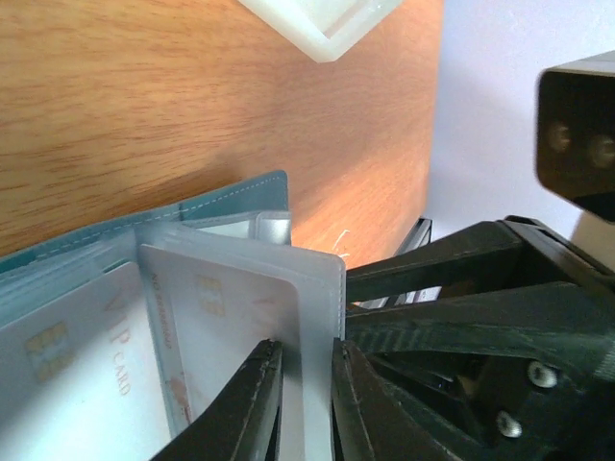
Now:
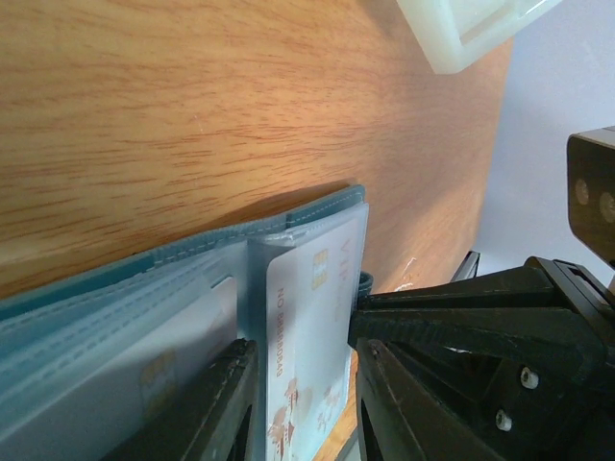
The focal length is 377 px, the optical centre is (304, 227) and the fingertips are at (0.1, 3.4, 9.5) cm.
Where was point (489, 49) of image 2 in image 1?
[357, 38]
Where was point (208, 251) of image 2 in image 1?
[95, 242]
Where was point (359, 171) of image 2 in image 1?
[263, 156]
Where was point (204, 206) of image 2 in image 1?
[87, 203]
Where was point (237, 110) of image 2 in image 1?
[110, 116]
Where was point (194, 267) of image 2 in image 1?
[81, 256]
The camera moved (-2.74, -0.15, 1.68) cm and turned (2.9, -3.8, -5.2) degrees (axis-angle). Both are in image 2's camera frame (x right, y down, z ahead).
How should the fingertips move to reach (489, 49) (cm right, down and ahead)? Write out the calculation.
Same point in image 1: (357, 38)
Lens distortion: small
With the camera's turn undone = (357, 38) rotated by (-2.9, 3.8, 5.2) degrees = (397, 66)
Disparity in x = 397 - 489 = -92 px
Pixels from centre = 397 - 304 = 93 px
Depth = (focal length * move right - pixels from centre * move ahead) / disparity = (377 * (-2.74) - 93 * 1.68) / (-92) = (-1032.98 - 156.24) / (-92) = -1189.22 / (-92) = 12.9 cm
Right of the camera = (x - centre x) * depth / focal length = (489 - 304) * 12.9 / 377 = 6.3 cm
Down from the camera = (y - centre y) * depth / focal length = (49 - 227) * 12.9 / 377 = -6.1 cm
Offset = (right, down, depth) - fingertips = (6.3, -6.1, 12.9) - (0.1, 3.4, 9.5) = (6.2, -9.5, 3.4) cm
Would closing now pinch that exact spot? no
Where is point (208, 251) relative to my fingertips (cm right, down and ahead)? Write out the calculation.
Same point in image 1: (95, 242)
Lens distortion: small
With the camera's turn undone = (95, 242) rotated by (-2.9, 3.8, 5.2) degrees = (125, 243)
Disparity in x = 125 - 208 = -83 px
Pixels from centre = 125 - 304 = -179 px
Depth = (focal length * move right - pixels from centre * move ahead) / disparity = (377 * (-2.74) - (-179) * 1.68) / (-83) = (-1032.98 - (-300.72)) / (-83) = -732.26 / (-83) = 8.8 cm
Right of the camera = (x - centre x) * depth / focal length = (208 - 304) * 8.8 / 377 = -2.2 cm
Down from the camera = (y - centre y) * depth / focal length = (251 - 227) * 8.8 / 377 = 0.6 cm
Offset = (right, down, depth) - fingertips = (-2.2, 0.6, 8.8) - (0.1, 3.4, 9.5) = (-2.3, -2.8, -0.7) cm
Would closing now pinch that exact spot? no
